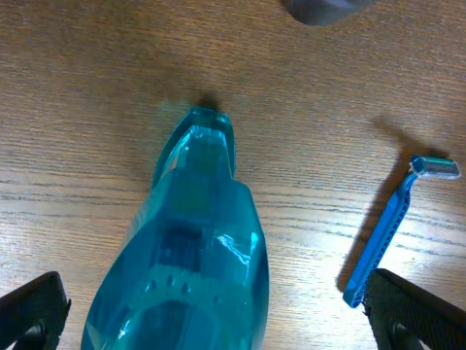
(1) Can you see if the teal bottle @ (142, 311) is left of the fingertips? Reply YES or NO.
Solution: YES
